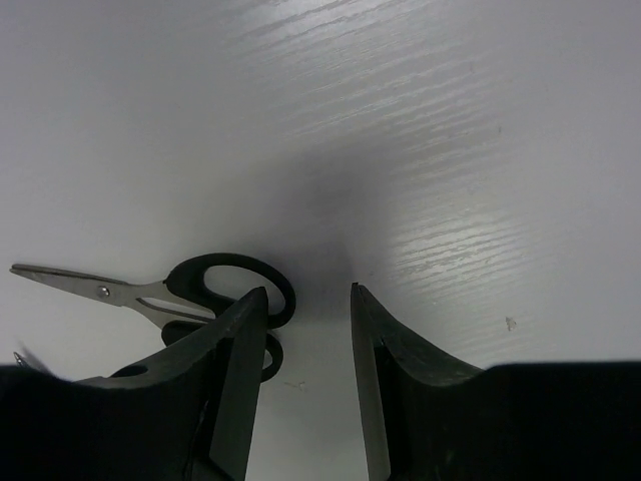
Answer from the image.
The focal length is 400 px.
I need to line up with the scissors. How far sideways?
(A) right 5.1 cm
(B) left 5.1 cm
B
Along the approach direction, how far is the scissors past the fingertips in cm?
0.9 cm
